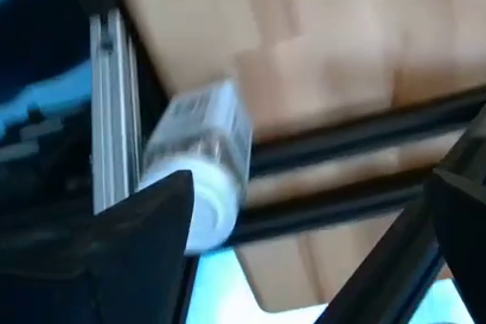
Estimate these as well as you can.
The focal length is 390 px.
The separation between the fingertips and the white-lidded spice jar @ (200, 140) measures 9.2 centimeters.
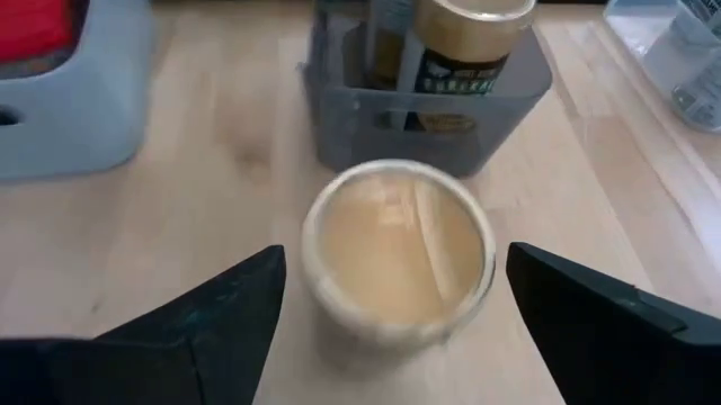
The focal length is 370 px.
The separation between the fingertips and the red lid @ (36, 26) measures 23.0 centimeters.
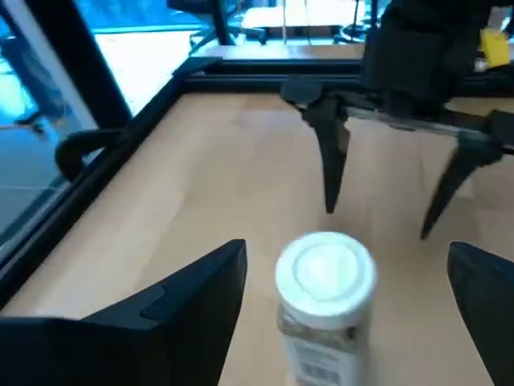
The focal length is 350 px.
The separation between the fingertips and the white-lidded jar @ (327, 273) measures 4.8 centimeters.
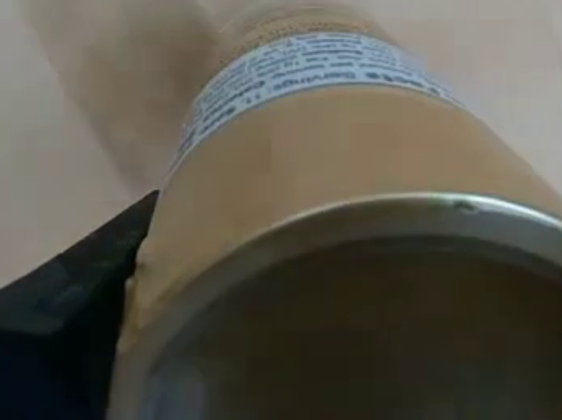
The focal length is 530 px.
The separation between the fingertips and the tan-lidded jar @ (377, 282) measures 5.0 centimeters.
